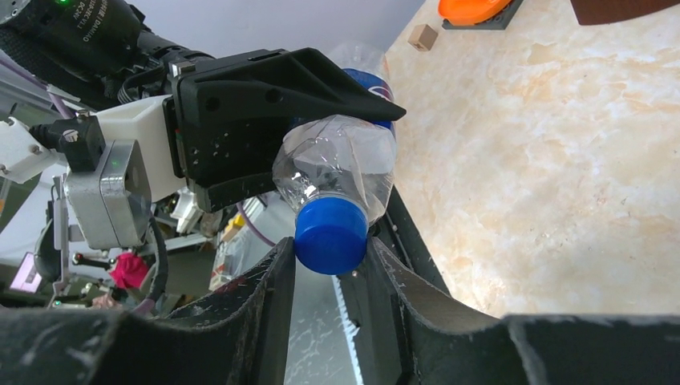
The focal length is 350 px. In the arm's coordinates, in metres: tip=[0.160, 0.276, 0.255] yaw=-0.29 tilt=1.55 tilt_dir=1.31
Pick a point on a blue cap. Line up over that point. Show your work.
Blue cap: at (331, 228)
Spot straight below the gripper: (330, 242)
Error right in the picture ≈ 0.013 m
Error up in the picture ≈ -0.004 m
Picture right, in the arm's axes = (cos(yaw), sin(yaw)) = (cos(-0.29), sin(-0.29)) = (0.958, -0.286)
Picture up, in the arm's axes = (-sin(yaw), cos(yaw)) = (0.286, 0.958)
Move = error right · picture right + error up · picture up = 0.013 · (0.958, -0.286) + (-0.004) · (0.286, 0.958) = (0.011, -0.008) m
Goal = tip + move = (0.160, 0.276) + (0.011, -0.008) = (0.171, 0.268) m
Distance to move = √(0.011² + (-0.008)²) = 0.014 m
Lined up to begin with (within 0.02 m)? 0.014 < 0.02, so yes
